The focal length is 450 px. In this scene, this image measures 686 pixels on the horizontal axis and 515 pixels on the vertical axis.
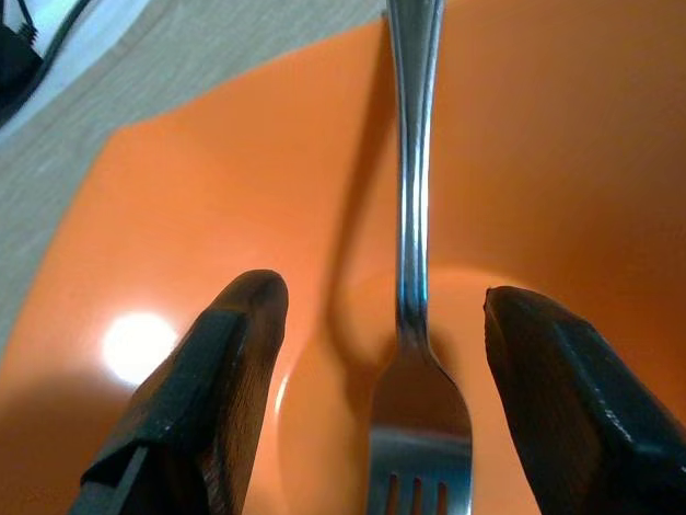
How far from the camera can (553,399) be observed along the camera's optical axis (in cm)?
6.9

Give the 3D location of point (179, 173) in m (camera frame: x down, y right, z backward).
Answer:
(-0.026, -0.050, -0.138)

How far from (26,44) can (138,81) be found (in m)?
0.117

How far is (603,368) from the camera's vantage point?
6.5 centimetres

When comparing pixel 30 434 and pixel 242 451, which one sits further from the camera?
pixel 30 434

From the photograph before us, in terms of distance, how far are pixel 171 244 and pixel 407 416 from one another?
85mm

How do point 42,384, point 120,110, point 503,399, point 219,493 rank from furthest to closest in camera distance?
point 120,110, point 42,384, point 503,399, point 219,493

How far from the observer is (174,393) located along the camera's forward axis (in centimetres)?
6.1

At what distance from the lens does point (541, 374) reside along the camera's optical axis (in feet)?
0.243

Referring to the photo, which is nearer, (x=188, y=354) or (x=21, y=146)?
(x=188, y=354)

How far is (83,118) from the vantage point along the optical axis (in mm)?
268

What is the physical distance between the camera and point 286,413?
5.47 inches

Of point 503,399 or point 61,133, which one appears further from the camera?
point 61,133

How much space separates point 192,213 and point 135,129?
0.032 meters

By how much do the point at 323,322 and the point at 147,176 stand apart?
0.071 metres

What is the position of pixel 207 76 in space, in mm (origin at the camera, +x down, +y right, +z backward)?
(-101, -75, -247)

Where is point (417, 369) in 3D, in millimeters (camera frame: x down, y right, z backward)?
(28, 19, -110)

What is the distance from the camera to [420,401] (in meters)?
0.105

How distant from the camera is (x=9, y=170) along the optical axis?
0.267 metres

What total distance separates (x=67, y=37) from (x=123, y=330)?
30.8cm

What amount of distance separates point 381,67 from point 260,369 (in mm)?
87

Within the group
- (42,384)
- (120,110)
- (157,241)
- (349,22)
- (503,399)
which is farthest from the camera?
(120,110)

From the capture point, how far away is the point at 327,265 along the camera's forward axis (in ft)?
0.477
